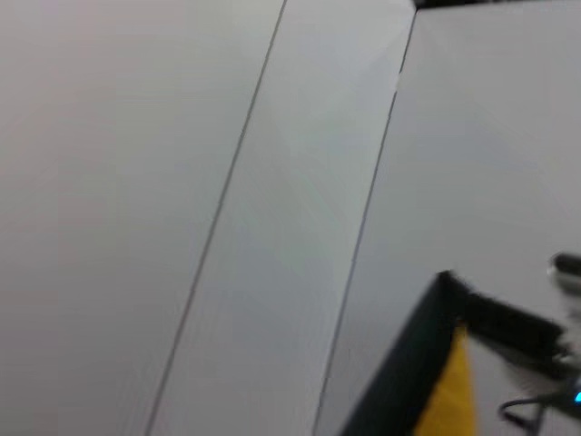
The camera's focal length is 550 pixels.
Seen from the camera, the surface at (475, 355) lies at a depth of 849 mm.
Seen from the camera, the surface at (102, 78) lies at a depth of 493 mm.
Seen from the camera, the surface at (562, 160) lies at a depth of 891 mm.
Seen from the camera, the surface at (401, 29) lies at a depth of 1016 mm.
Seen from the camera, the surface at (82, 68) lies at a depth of 475 mm.
